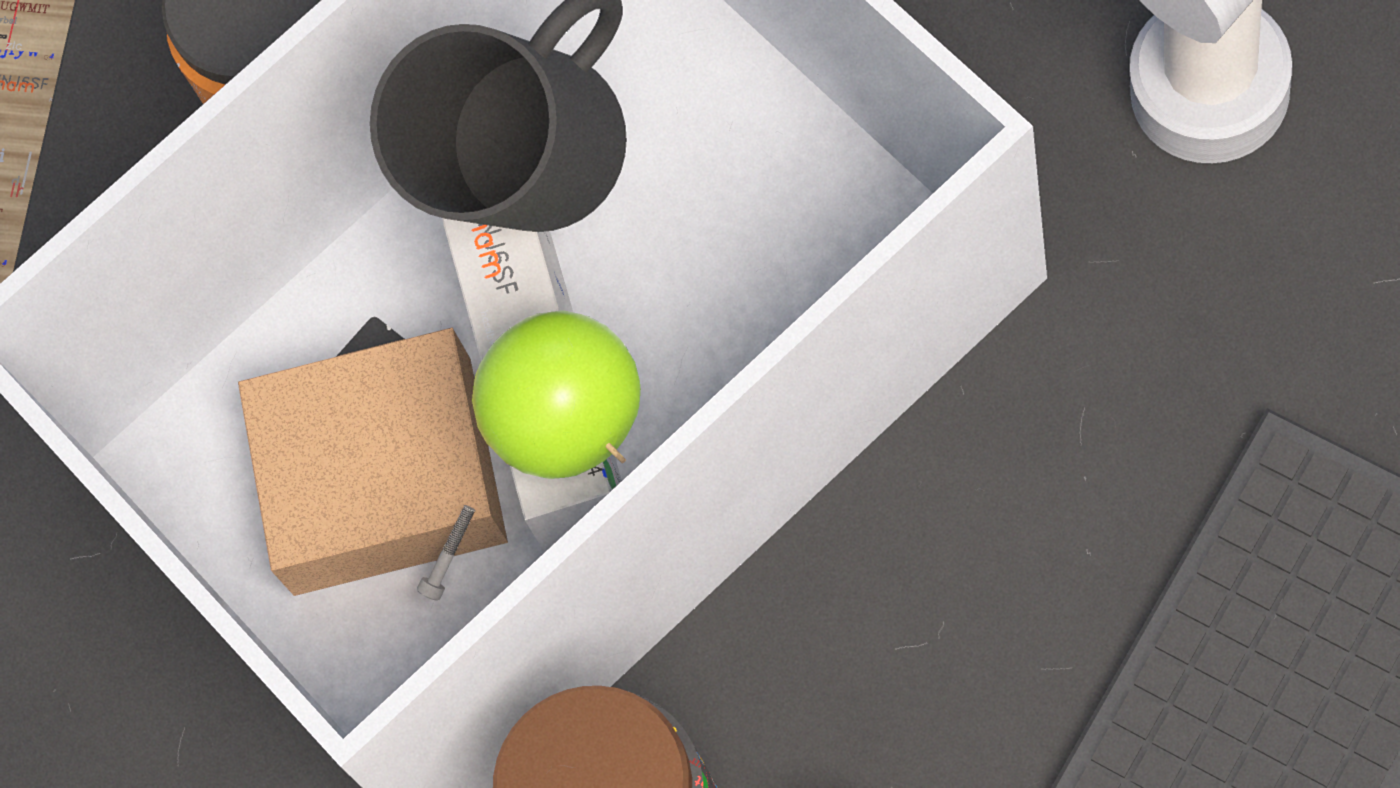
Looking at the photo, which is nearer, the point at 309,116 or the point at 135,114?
the point at 309,116

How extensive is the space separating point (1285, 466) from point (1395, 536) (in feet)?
0.18

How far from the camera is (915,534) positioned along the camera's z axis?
1.46 meters

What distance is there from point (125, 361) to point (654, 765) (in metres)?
0.35

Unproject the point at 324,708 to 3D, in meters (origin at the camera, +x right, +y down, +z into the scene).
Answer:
(-0.168, 0.141, 1.470)

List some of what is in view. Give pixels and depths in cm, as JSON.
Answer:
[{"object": "bolt", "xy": [446, 556], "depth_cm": 144.1}]

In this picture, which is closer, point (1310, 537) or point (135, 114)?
point (1310, 537)

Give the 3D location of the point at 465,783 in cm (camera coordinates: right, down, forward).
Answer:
(-10.1, 16.8, 140.9)

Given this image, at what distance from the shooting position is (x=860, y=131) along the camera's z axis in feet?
5.02

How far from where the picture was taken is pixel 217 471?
151.5 centimetres

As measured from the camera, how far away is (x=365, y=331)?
152.8cm

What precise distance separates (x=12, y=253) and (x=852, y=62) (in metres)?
1.05

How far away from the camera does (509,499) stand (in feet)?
4.89

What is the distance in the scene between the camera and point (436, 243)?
153.9 centimetres

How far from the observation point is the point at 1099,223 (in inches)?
59.08

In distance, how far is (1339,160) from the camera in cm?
149.5

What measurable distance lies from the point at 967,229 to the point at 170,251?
35.3cm
